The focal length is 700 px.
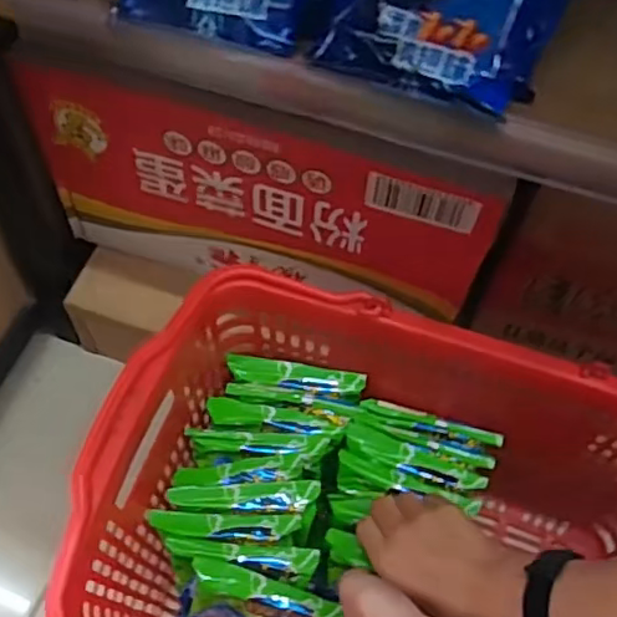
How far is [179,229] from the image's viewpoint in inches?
28.44

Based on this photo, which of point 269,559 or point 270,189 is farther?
point 270,189

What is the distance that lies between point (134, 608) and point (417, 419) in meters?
0.307

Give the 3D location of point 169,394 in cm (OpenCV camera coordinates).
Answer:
(-11.7, 7.5, 57.3)

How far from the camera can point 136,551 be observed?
0.571 meters

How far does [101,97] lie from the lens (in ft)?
2.022

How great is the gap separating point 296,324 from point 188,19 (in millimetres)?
258

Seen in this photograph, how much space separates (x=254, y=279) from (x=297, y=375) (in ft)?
0.363

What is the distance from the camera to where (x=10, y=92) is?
627mm

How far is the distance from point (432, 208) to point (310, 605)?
33.4 cm

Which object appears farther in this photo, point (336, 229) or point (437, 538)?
point (336, 229)

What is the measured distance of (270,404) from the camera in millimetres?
649

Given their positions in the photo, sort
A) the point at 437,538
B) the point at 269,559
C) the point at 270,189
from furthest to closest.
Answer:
the point at 270,189 → the point at 269,559 → the point at 437,538

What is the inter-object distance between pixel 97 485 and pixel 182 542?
0.112 meters

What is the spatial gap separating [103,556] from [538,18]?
46.0cm

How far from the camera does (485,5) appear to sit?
42.5 centimetres

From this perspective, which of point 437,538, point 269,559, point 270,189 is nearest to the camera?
point 437,538

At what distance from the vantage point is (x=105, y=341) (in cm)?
80.8

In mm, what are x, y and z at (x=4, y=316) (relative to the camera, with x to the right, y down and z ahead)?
(-319, 12, 722)

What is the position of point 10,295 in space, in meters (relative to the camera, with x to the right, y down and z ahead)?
(-0.310, -0.010, 0.721)

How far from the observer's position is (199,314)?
1.924ft

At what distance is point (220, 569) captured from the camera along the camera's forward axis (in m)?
0.539
